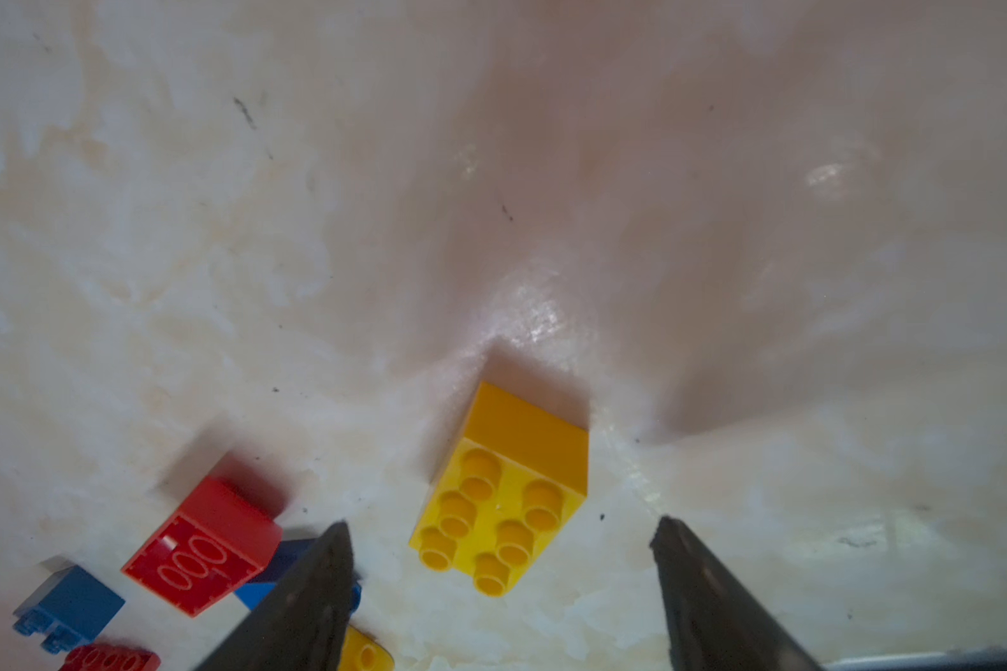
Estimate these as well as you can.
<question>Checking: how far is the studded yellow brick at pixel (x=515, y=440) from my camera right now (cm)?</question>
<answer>10.2</answer>
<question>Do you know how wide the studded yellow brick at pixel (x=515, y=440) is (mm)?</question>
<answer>31</answer>
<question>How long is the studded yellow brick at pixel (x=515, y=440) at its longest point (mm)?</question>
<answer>50</answer>
